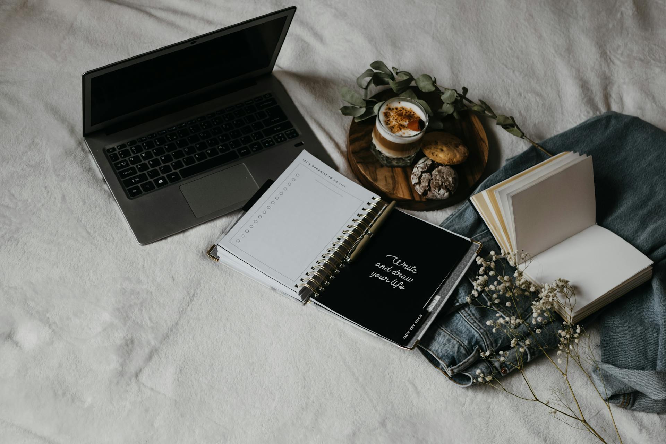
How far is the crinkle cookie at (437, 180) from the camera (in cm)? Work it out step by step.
Endpoints: (412, 171), (456, 189)
Real span ≈ 7.9 cm
Span in the image = sqrt((456 - 412)^2 + (189 - 171)^2) = 48 px
Focal length ≈ 540 px
Depth = focal length * real span / span in the image = 540 * 7.9 / 48 = 88.9 cm
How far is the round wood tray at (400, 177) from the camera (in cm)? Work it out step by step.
Endpoints: (346, 155), (488, 155)
Real span ≈ 24.8 cm
Span in the image = 488 - 346 = 142 px
Depth = focal length * real span / span in the image = 540 * 24.8 / 142 = 94.3 cm
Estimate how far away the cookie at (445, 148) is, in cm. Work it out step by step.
Endpoints: (422, 141), (468, 156)
Real span ≈ 8.3 cm
Span in the image = sqrt((468 - 422)^2 + (156 - 141)^2) = 48 px
Depth = focal length * real span / span in the image = 540 * 8.3 / 48 = 93.4 cm
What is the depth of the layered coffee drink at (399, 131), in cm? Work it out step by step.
Endpoints: (399, 96), (399, 167)
Real span ≈ 11.6 cm
Span in the image = 167 - 96 = 71 px
Depth = focal length * real span / span in the image = 540 * 11.6 / 71 = 88.2 cm
